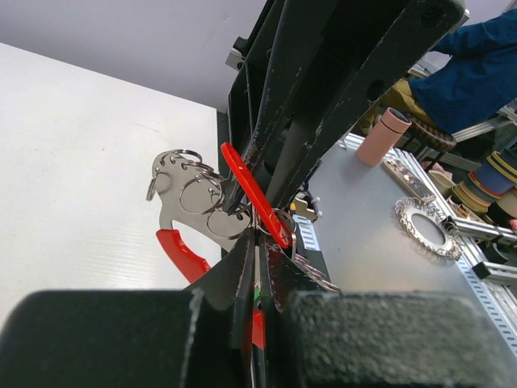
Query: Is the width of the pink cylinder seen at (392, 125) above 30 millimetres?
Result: yes
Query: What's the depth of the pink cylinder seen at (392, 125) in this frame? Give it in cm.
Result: 71.7 centimetres
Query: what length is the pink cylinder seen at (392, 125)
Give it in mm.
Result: 135 millimetres
